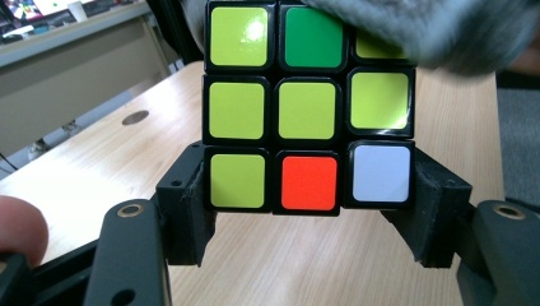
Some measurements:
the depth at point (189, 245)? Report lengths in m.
0.076 m

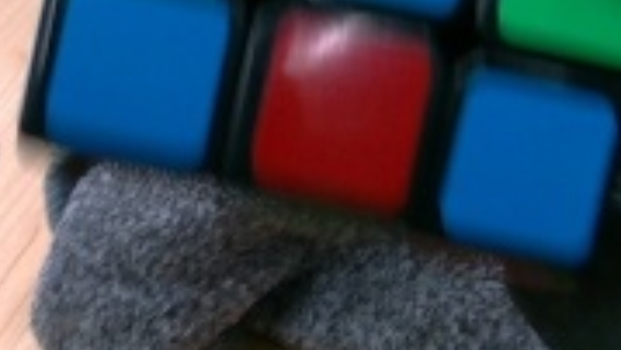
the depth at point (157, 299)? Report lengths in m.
0.183 m

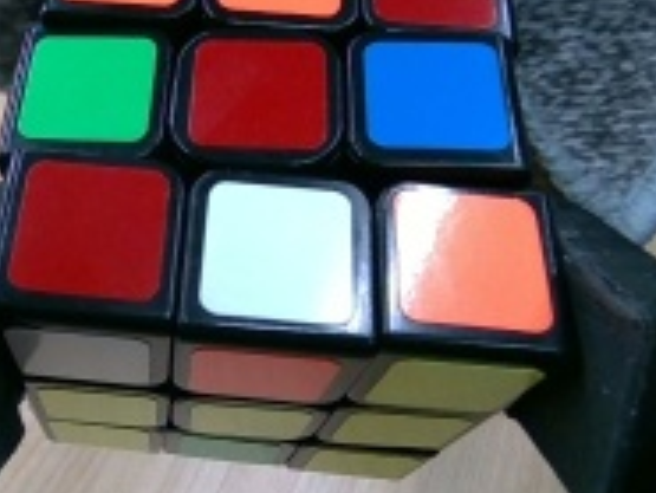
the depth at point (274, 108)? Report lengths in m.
0.087 m

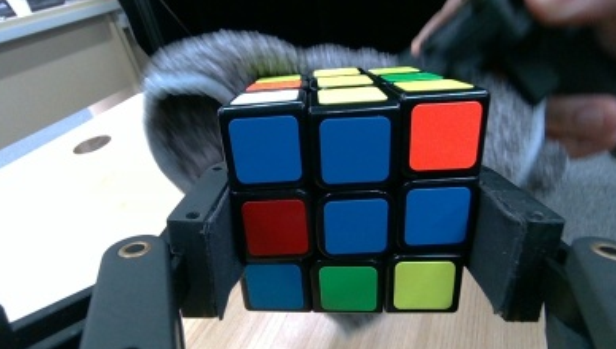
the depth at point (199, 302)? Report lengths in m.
0.077 m

